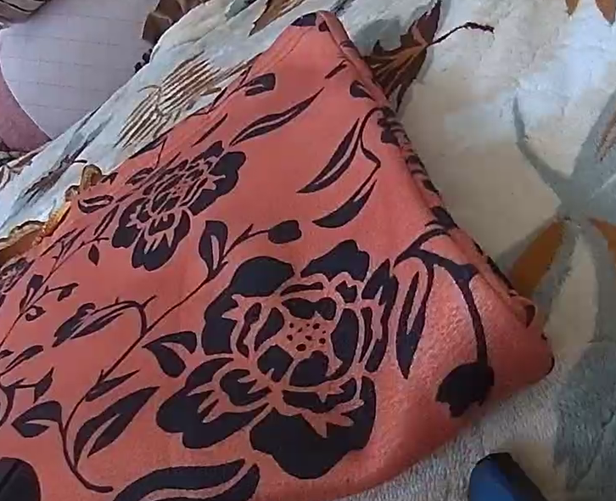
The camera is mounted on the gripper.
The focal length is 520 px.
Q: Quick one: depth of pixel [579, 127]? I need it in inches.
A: approximately 6.1 in
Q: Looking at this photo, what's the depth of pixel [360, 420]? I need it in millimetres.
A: approximately 109 mm
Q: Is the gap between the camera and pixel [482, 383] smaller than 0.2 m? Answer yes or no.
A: yes
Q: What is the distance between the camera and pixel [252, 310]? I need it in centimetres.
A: approximately 14.5 cm
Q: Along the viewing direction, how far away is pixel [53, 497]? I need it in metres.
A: approximately 0.126 m
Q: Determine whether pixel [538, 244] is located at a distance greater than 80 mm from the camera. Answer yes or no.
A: yes
